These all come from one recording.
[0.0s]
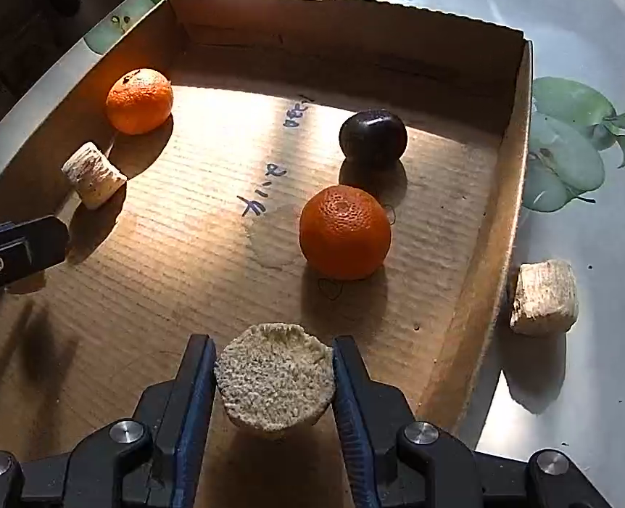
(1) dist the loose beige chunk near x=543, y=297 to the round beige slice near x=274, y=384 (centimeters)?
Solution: 8.7 cm
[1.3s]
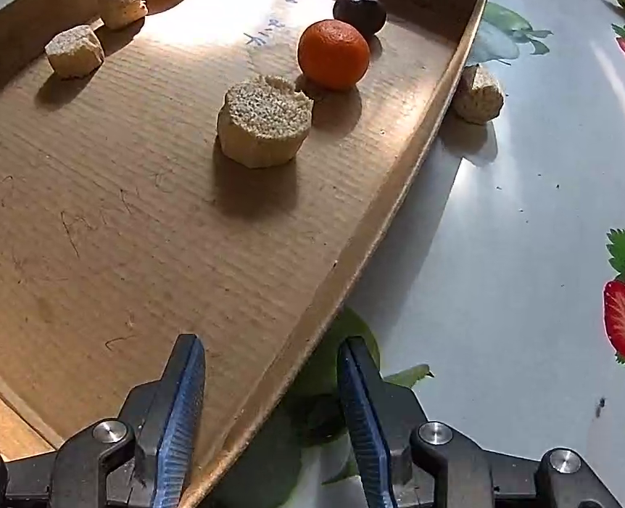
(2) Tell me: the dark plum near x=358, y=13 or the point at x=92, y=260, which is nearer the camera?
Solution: the point at x=92, y=260
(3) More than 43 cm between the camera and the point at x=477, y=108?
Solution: no
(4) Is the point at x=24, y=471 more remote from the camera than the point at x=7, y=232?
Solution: no
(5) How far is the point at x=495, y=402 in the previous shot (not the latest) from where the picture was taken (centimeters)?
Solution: 13.5 cm
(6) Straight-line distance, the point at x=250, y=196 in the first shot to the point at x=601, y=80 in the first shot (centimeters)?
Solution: 19.9 cm
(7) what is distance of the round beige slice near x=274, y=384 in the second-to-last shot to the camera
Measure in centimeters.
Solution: 10.8 cm
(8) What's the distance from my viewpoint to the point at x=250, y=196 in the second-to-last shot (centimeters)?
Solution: 18.4 cm
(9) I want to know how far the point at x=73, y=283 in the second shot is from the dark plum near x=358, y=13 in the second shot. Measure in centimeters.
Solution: 18.2 cm
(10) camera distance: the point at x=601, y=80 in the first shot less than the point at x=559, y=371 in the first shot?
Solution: no
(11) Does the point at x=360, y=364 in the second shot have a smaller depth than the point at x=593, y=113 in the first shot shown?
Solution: yes
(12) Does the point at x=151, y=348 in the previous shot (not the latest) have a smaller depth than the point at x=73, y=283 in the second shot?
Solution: no
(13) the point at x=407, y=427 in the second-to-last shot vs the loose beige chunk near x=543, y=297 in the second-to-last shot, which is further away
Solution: the loose beige chunk near x=543, y=297 in the second-to-last shot
